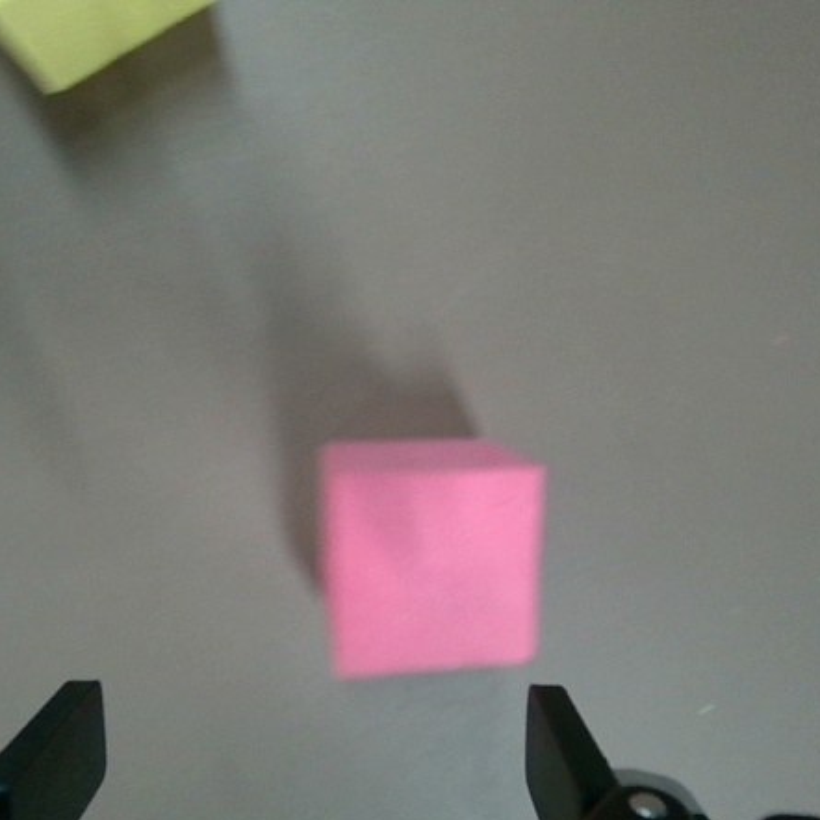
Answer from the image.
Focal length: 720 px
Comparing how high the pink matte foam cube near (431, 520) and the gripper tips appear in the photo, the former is higher.
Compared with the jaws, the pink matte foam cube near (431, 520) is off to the right.
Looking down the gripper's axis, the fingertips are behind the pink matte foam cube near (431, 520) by 3.4 cm.
